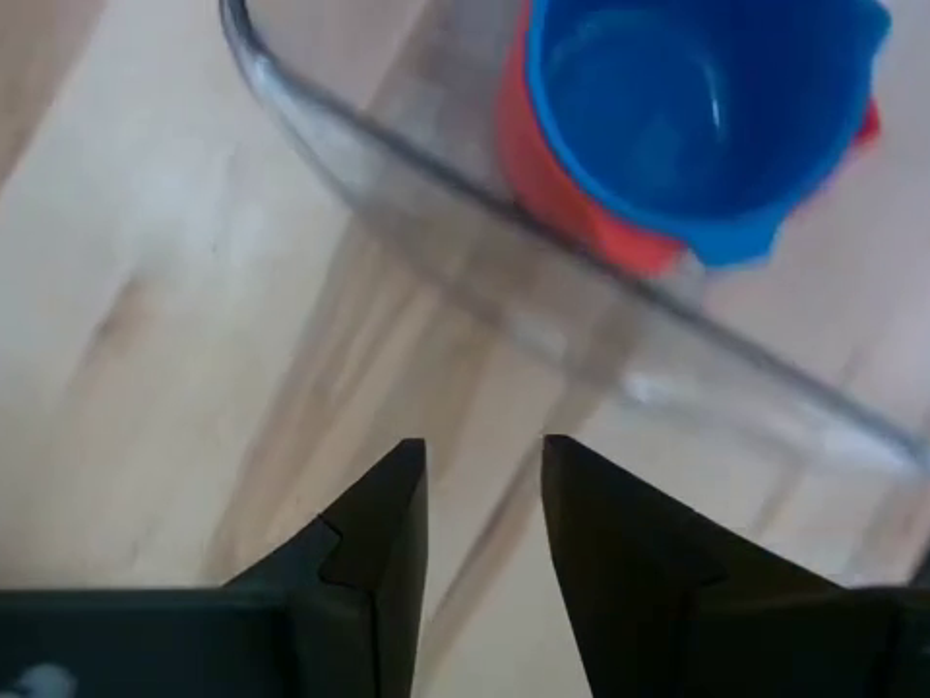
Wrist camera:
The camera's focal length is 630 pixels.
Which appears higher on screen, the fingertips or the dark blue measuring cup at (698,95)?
the dark blue measuring cup at (698,95)

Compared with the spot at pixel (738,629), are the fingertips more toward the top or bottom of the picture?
top

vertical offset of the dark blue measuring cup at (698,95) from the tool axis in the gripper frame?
up: 6.5 centimeters

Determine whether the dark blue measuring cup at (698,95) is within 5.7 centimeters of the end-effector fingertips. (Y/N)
N

